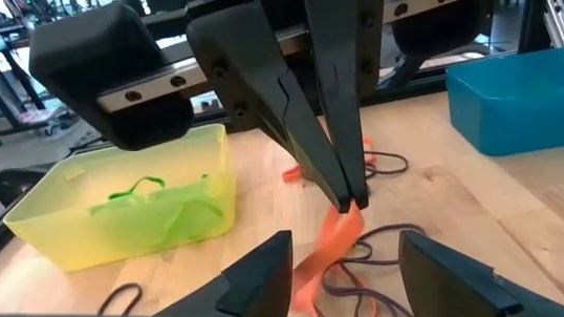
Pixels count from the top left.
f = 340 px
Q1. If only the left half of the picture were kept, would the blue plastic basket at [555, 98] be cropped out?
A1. Yes

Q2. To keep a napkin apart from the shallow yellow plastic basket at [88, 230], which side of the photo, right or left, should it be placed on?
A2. Right

